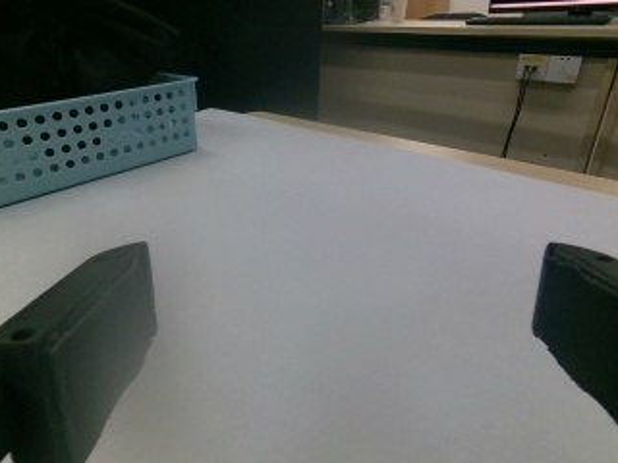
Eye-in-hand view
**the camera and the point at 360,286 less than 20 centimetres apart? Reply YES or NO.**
NO.

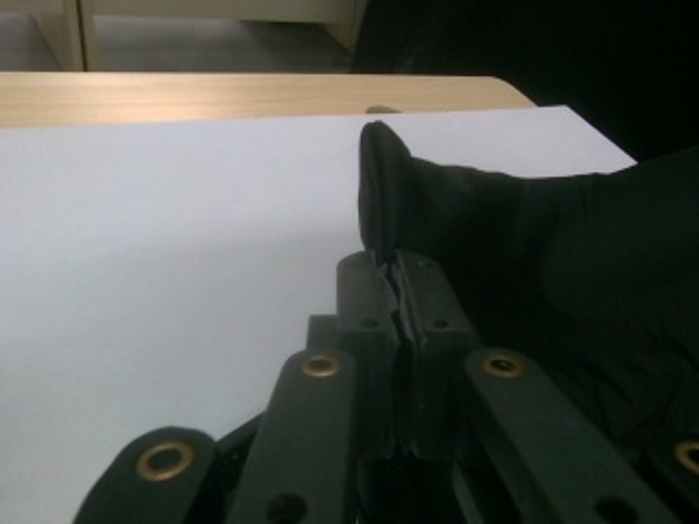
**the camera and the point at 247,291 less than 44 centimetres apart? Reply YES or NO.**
YES.

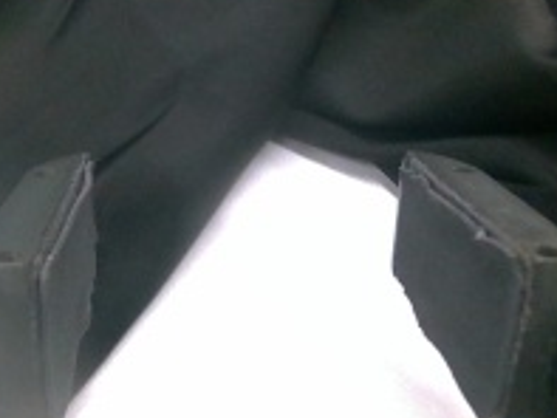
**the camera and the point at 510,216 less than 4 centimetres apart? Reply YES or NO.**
NO.

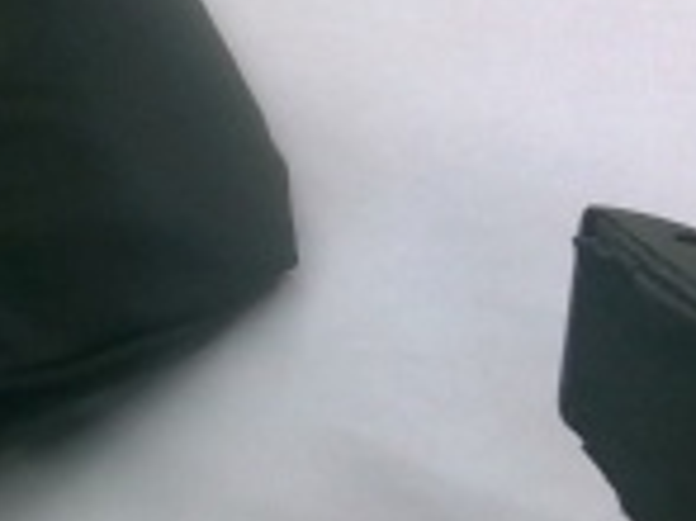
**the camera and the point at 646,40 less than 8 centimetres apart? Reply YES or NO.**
NO.

